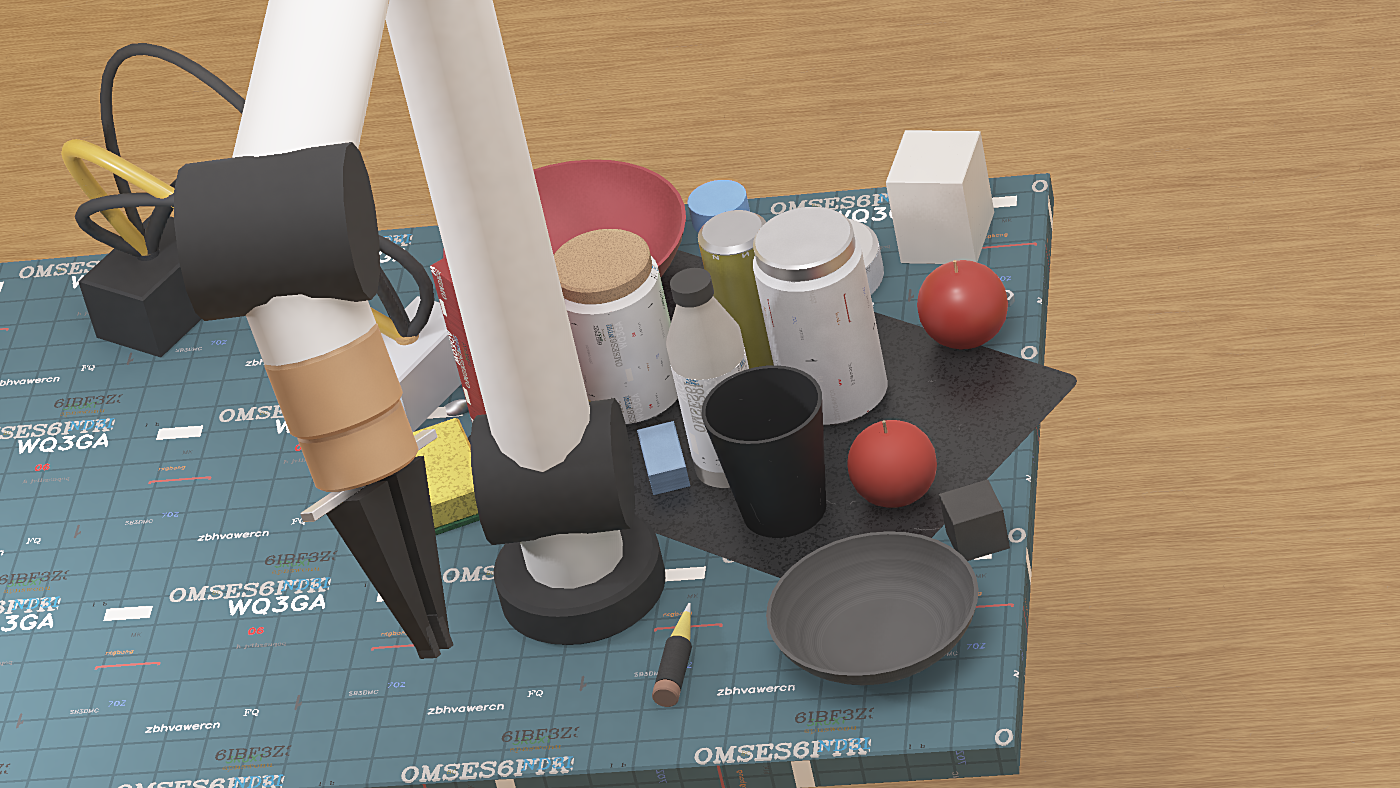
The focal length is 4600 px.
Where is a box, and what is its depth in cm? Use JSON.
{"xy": [940, 196], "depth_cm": 352.0}
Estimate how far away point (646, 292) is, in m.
3.41
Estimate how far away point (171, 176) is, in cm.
504.4
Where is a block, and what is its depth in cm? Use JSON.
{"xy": [663, 458], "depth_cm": 340.5}
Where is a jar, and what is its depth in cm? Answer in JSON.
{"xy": [618, 321], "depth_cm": 340.9}
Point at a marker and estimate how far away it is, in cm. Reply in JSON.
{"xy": [674, 663], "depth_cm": 322.9}
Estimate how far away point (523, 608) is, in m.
3.28
